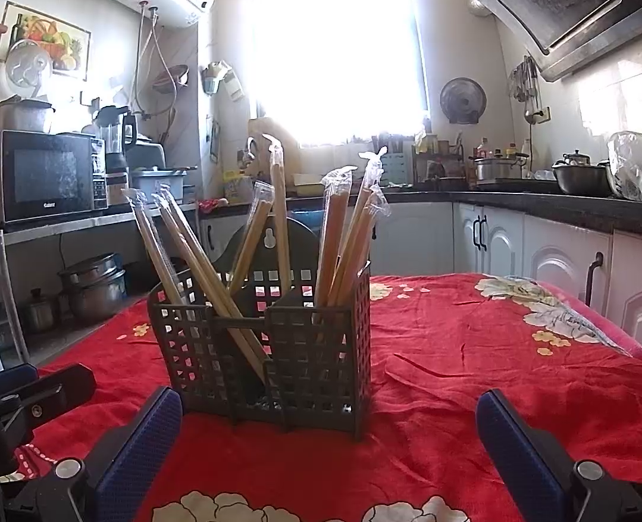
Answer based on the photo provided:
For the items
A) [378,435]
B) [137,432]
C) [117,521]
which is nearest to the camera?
[117,521]

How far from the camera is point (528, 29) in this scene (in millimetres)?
1210

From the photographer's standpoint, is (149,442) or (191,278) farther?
(191,278)

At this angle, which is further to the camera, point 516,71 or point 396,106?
point 396,106

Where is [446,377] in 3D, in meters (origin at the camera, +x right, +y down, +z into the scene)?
(0.114, 0.103, 0.304)

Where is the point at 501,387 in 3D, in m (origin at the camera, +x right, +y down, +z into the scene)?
(0.152, 0.104, 0.267)

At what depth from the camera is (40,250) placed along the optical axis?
3.716ft

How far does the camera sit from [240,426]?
273 mm

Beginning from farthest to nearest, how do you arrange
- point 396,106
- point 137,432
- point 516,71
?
1. point 396,106
2. point 516,71
3. point 137,432

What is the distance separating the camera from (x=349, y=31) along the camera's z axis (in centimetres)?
214.6

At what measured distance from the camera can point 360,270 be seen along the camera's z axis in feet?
0.753

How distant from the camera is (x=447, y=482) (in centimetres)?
18.8

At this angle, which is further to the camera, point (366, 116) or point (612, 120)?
point (366, 116)

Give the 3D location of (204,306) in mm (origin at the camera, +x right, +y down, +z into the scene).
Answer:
(-89, 34, 269)

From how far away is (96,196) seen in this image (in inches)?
42.39

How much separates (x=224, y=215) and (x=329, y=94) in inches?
43.36

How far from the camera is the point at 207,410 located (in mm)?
295

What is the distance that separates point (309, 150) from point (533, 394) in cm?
216.5

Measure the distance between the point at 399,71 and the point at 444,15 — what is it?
1.769ft

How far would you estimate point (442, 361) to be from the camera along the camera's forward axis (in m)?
0.335

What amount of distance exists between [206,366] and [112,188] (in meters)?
1.181

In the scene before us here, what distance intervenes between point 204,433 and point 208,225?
5.379 feet

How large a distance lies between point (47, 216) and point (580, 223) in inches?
51.58
